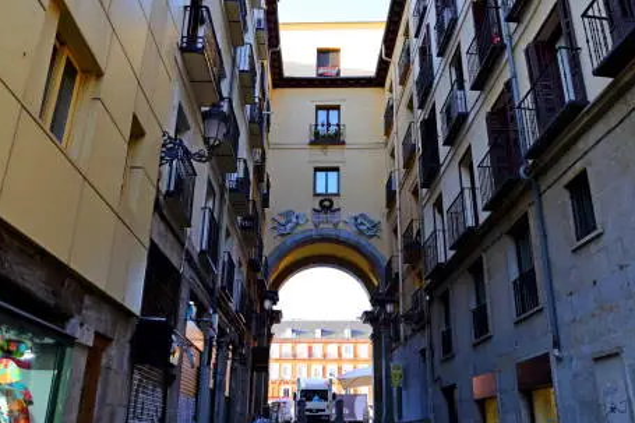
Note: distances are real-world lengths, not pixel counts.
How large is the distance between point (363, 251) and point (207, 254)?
14.7 meters

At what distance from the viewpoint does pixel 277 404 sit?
4081 centimetres

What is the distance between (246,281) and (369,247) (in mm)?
6624

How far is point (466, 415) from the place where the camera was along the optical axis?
13.9 m

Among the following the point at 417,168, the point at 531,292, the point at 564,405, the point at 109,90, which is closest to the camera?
the point at 109,90

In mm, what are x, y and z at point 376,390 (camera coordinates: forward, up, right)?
(29551, -8906, 2937)

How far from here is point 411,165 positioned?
21594 millimetres

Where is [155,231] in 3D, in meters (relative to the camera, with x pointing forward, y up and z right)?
(8.88, -0.29, -2.45)

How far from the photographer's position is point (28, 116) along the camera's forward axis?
15.8 ft

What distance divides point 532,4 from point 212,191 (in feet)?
26.7

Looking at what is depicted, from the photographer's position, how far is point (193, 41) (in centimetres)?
1006

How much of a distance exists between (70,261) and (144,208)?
8.06ft

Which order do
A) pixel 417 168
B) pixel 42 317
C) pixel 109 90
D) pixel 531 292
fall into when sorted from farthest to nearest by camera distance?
pixel 417 168 > pixel 531 292 > pixel 109 90 > pixel 42 317

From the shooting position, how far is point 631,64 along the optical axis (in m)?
7.01

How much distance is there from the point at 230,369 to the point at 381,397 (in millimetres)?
11875

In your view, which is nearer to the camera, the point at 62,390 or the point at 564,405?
the point at 62,390

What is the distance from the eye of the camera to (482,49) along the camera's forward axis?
1291 cm

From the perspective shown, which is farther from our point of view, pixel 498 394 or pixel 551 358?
pixel 498 394

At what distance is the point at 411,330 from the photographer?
71.2ft

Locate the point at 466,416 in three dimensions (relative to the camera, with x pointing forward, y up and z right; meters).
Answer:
(13.89, -4.81, 3.51)

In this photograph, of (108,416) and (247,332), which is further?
(247,332)

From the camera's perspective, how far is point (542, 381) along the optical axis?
9.77m

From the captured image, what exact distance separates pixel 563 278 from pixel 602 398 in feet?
6.26
